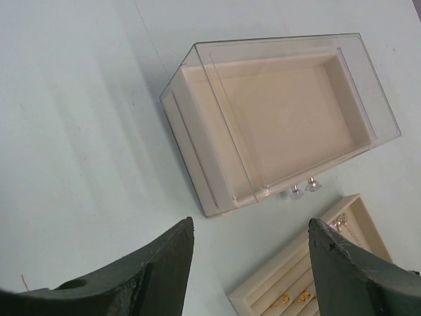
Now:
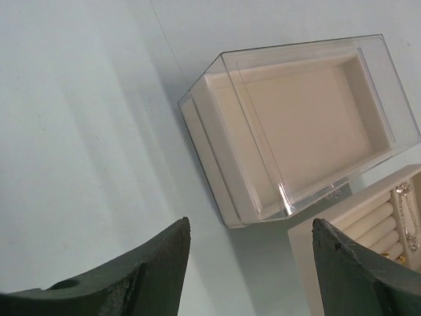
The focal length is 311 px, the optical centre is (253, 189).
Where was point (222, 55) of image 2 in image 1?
[196, 46]
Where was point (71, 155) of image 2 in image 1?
[52, 143]
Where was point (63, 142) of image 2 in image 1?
[44, 130]
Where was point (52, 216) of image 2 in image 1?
[31, 200]
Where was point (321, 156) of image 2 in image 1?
[301, 150]
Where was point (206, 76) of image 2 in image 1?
[183, 68]
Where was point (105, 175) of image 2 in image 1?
[85, 164]
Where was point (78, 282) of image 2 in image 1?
on the gripper
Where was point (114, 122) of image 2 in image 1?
[96, 113]
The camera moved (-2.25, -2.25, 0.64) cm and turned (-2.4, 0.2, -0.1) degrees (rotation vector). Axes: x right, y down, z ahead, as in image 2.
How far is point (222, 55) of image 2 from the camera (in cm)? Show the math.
Same point in image 1: (196, 46)
Lens distortion: small
Without the rotation = (196, 46) rotated by (2.4, -0.2, 0.1) degrees = (194, 30)
Shift in x = 194 - 222 = -28 px
Pixels from centre = 194 - 253 = -59 px
Depth = (focal length · move right - pixels from centre · move ahead) / shift = (311 · (-2.25) - (-59) · 0.64) / (-28) = (-699.75 - (-37.76)) / (-28) = -661.99 / (-28) = 23.6 cm
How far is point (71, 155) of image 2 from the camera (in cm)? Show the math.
Same point in image 1: (52, 143)
Lens distortion: small
Without the rotation = (52, 143) rotated by (2.4, -0.2, 0.1) degrees = (49, 129)
Shift in y = 129 - 155 = -26 px
Pixels from centre = 129 - 189 = -60 px
Depth = (focal length · move down - pixels from centre · move ahead) / shift = (311 · (-2.25) - (-60) · 0.64) / (-26) = (-699.75 - (-38.4)) / (-26) = -661.35 / (-26) = 25.4 cm
